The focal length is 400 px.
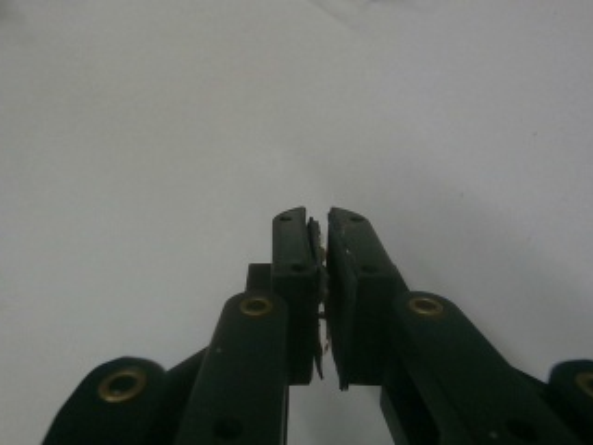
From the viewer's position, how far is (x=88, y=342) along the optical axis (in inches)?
5.65

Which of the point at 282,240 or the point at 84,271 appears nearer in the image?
the point at 282,240

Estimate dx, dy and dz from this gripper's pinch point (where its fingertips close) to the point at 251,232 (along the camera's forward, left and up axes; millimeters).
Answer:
(48, 22, 4)

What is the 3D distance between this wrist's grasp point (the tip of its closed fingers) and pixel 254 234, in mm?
51

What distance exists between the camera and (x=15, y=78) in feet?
0.74

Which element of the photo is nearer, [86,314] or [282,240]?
[282,240]

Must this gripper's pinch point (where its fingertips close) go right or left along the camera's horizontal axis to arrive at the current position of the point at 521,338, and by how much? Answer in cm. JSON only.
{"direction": "right", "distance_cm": 6.9}

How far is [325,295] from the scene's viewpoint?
0.297ft

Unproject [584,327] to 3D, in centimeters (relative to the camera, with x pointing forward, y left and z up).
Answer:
(13.3, -9.2, -3.4)

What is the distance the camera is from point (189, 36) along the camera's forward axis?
0.23 m

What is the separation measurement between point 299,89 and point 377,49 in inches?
1.84

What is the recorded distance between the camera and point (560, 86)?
183 millimetres

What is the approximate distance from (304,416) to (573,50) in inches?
7.90

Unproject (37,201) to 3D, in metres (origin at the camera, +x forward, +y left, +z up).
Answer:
(0.178, 0.119, 0.010)

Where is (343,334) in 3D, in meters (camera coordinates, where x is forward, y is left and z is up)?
(0.081, -0.009, -0.022)

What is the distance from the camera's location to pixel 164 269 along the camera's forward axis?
0.510ft

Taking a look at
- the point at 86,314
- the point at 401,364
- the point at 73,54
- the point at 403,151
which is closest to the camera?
the point at 401,364

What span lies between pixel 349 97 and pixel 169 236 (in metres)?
0.10

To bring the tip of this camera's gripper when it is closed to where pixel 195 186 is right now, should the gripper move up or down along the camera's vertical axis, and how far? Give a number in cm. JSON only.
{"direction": "up", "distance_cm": 2.4}

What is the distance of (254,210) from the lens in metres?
0.17

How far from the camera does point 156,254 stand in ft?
0.52

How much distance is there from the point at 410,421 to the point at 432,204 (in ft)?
0.35

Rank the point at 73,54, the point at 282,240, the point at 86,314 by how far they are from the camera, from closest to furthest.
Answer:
the point at 282,240 < the point at 86,314 < the point at 73,54

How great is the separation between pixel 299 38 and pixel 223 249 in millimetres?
128

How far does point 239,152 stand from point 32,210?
0.322 feet

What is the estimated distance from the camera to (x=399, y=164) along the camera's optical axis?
6.70 inches

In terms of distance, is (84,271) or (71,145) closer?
(84,271)
